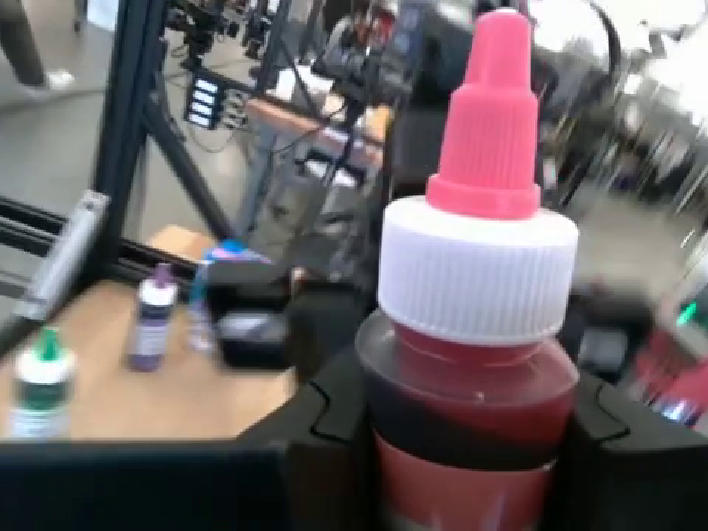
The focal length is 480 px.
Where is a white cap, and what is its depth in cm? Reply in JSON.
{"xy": [475, 272], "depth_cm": 5.5}
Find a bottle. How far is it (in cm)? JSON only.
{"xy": [471, 373], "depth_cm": 5.8}
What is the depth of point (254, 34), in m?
2.11
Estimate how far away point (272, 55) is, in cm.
198.0
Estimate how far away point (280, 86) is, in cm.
201.7
